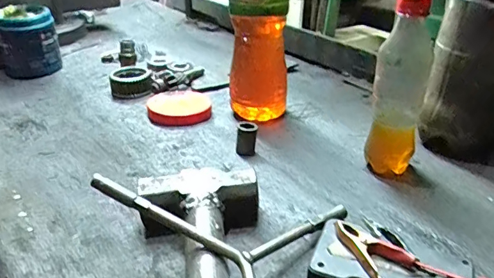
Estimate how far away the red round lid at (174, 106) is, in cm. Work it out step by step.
Edge pixels: (146, 110), (211, 106)
Actual span ≈ 9.3 cm
Apparent span = sqrt((211 - 146)^2 + (110 - 106)^2) = 65 px
Focal length ≈ 440 px
Depth = focal length * actual span / apparent span = 440 * 9.3 / 65 = 63.0 cm
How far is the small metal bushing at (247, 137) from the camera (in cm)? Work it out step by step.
Edge pixels: (248, 121), (244, 156)
Actual span ≈ 4.2 cm
Apparent span = sqrt((248 - 244)^2 + (156 - 121)^2) = 35 px
Depth = focal length * actual span / apparent span = 440 * 4.2 / 35 = 52.8 cm
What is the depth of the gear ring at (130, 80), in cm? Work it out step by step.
Edge pixels: (109, 80), (152, 80)
Actual span ≈ 6.7 cm
Apparent span = 152 - 109 = 43 px
Depth = focal length * actual span / apparent span = 440 * 6.7 / 43 = 68.6 cm
